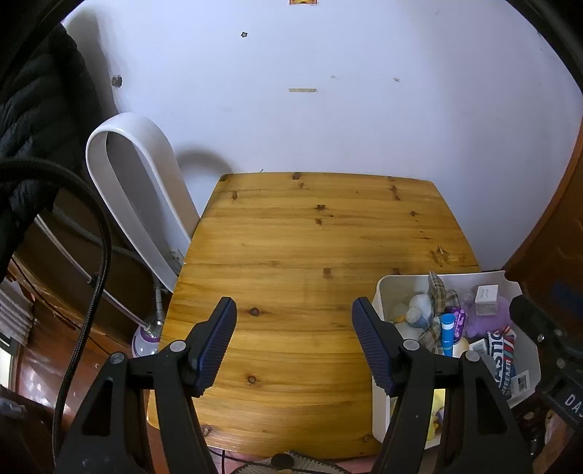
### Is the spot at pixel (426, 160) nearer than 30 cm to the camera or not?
no

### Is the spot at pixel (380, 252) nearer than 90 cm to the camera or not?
yes

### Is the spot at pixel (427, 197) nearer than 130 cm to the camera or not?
yes

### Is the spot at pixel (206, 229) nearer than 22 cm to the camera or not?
no

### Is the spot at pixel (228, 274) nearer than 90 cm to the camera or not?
yes

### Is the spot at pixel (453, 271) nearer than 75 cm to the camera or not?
yes

